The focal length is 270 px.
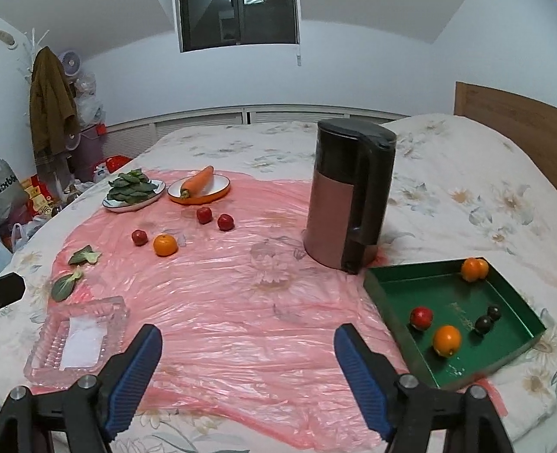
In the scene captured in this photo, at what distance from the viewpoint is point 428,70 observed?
68.03 inches

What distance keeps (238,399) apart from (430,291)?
0.344 metres

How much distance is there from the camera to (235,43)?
174.9 centimetres

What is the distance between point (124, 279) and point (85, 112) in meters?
2.130

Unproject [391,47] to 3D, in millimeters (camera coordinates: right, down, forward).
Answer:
(957, -1470, 1673)

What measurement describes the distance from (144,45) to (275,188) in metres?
2.000

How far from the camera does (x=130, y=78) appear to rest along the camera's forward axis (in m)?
1.762

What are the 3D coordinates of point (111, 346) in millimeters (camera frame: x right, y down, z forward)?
(-209, 148, 264)

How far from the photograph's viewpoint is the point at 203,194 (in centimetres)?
67.2

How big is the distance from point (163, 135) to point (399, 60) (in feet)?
6.878

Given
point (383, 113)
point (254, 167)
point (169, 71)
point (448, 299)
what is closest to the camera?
point (448, 299)

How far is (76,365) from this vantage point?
24.5 cm

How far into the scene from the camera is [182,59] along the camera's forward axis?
174.3 centimetres

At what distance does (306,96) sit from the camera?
1943 millimetres

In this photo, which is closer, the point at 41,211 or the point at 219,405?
the point at 219,405

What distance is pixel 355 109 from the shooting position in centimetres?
198.6

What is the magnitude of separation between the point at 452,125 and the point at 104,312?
1.362 m

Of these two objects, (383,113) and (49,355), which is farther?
(383,113)

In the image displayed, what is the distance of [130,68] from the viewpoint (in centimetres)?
171.4

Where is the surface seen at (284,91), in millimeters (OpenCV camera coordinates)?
(74, -1070, 1922)

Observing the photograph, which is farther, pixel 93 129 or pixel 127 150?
pixel 127 150

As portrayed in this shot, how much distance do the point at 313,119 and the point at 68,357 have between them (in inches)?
85.18

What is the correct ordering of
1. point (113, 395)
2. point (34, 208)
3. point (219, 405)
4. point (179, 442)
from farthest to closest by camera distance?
point (34, 208) > point (219, 405) > point (179, 442) > point (113, 395)
